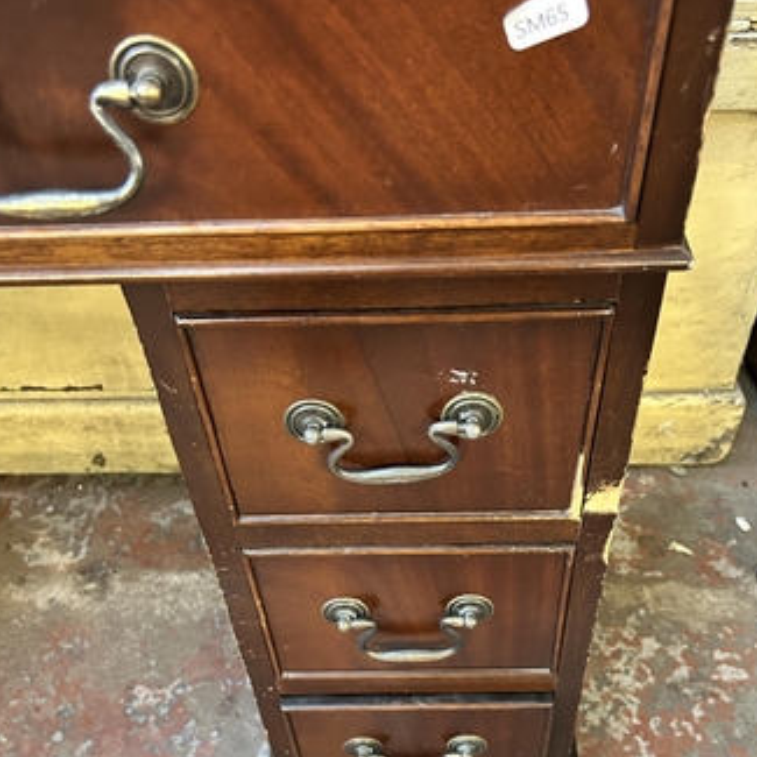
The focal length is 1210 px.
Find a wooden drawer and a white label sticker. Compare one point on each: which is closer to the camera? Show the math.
Wooden drawer: at (401, 406), depth ~ 64.4 cm
White label sticker: at (546, 17), depth ~ 49.0 cm
Compare the depths: 49.0 < 64.4
Closer: white label sticker
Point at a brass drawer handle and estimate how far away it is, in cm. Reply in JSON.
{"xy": [126, 89], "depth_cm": 49.4}
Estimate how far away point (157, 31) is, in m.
0.498
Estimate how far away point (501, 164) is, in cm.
53.0
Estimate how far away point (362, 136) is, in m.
0.521
